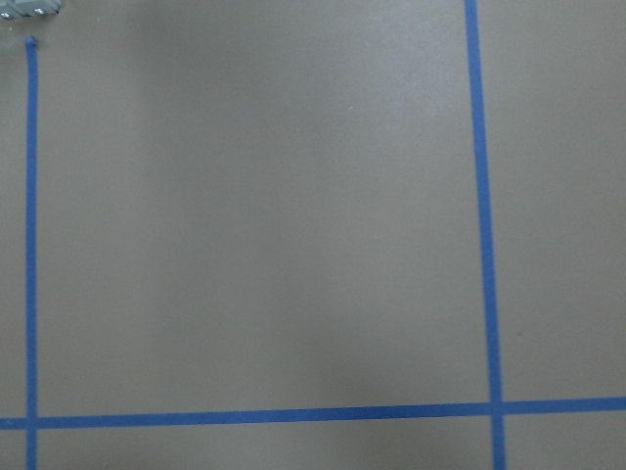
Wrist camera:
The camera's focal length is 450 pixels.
Prompt: Distance of the surface at (494, 330) from the lens? A rough figure will do.
Response: 37 cm

Prompt: depth of the surface at (498, 392)
A rough figure will do.
Response: 36 cm

Prompt: What is the distance between the camera and the surface at (144, 296)? A rough figure will do.
Response: 39 cm

